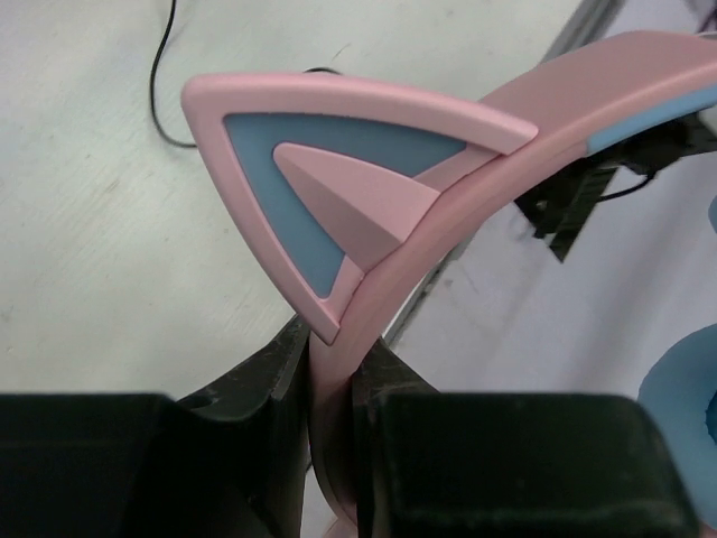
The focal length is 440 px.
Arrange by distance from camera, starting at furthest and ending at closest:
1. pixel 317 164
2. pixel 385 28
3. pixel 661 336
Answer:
1. pixel 661 336
2. pixel 385 28
3. pixel 317 164

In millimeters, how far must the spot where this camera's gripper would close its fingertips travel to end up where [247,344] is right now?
199

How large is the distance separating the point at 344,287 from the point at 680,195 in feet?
2.173

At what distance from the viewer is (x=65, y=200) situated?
27.8 centimetres

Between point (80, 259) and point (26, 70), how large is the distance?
0.119 metres

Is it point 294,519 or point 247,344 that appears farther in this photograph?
point 247,344

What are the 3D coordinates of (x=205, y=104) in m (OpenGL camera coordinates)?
(-0.021, 0.025, -0.065)

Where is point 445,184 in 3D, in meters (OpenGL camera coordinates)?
(0.016, 0.015, -0.073)

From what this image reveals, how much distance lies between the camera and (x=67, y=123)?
0.911 feet

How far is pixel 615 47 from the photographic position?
7.5 centimetres

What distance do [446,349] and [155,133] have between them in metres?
0.300

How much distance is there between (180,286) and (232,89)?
269 millimetres

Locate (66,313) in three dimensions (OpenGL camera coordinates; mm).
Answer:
(-182, -26, -280)

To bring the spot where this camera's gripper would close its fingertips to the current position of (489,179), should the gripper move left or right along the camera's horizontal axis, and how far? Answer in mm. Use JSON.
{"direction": "right", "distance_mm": 28}

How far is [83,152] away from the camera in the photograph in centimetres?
28.2

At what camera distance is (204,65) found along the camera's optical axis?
1.029 feet

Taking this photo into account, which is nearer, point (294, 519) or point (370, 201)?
point (370, 201)

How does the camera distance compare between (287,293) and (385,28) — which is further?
(385,28)

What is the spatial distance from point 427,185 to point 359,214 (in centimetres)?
1.2

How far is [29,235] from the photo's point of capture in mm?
270

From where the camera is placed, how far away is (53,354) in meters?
0.277

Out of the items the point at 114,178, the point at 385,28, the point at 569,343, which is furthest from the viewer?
the point at 569,343

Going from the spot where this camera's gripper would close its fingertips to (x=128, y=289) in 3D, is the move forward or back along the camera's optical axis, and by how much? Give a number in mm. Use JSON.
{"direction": "forward", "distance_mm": 146}

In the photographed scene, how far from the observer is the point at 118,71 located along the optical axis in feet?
0.949

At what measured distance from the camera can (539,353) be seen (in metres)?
0.465

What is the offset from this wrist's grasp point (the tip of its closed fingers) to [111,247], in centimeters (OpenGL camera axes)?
(-15.3, 3.4, -14.1)

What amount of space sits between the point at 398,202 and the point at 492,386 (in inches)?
15.97
